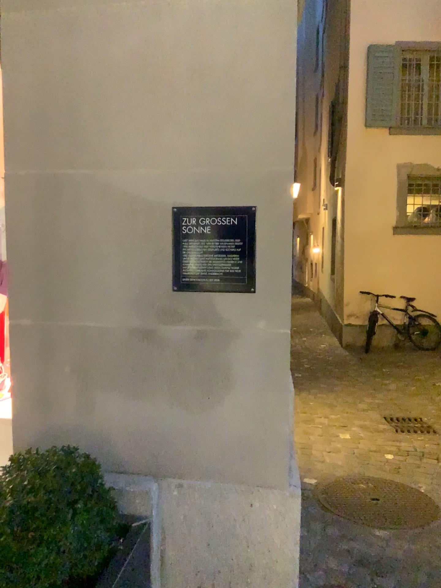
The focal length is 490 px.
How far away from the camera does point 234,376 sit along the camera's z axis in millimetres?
1621

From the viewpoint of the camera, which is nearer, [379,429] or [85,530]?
[85,530]

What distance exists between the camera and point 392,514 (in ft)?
8.84

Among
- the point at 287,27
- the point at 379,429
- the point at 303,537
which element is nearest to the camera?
the point at 287,27

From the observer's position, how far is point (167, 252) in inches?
64.0

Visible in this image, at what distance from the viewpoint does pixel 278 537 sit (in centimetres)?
164

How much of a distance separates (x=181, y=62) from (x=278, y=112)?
13.9 inches

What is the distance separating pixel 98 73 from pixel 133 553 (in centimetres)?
155

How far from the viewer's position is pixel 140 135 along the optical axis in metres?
1.62

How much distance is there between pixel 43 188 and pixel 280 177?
0.82 metres

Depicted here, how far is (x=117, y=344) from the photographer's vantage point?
1686 mm

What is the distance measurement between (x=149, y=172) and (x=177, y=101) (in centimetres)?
24

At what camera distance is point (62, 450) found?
4.98 feet

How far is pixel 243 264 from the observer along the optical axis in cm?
158

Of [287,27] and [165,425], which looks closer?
[287,27]

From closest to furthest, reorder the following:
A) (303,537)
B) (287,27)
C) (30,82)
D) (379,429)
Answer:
(287,27) < (30,82) < (303,537) < (379,429)

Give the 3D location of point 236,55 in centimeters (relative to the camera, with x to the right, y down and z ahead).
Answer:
(5, -73, 153)

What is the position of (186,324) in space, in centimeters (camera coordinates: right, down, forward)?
(-11, 12, 164)

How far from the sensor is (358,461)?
11.4 ft

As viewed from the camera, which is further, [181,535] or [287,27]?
[181,535]

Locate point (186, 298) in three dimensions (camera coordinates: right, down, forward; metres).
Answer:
(-0.11, 0.04, 1.63)

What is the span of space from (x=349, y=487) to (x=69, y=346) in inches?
84.3

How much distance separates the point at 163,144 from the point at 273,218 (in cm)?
44
